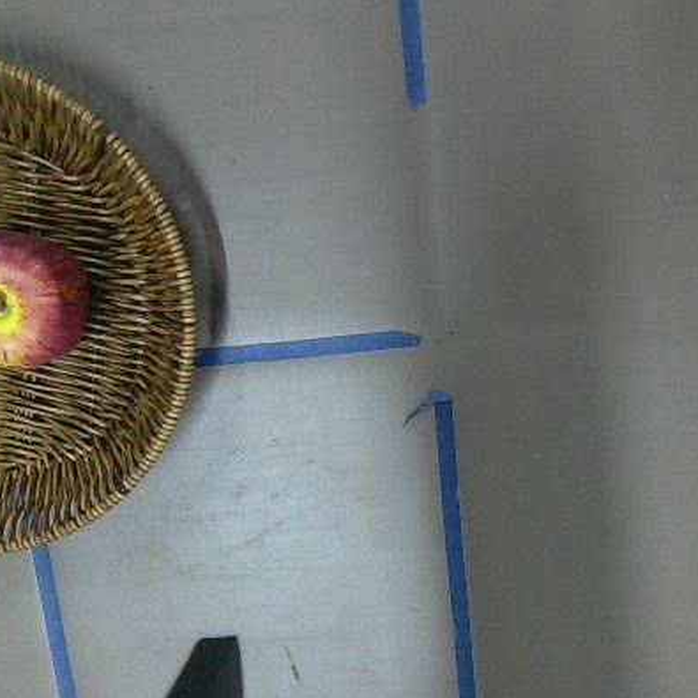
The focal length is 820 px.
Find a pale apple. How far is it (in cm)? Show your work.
Pixel: (7, 290)
Endpoints: (7, 232), (7, 366)
Apparent span = 366 - 232 = 134 px
Real span ≈ 6.1 cm
Depth = focal length * real span / apparent span = 820 * 6.1 / 134 = 37.3 cm
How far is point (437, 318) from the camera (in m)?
0.443
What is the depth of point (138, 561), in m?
0.469
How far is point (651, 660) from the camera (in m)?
0.484
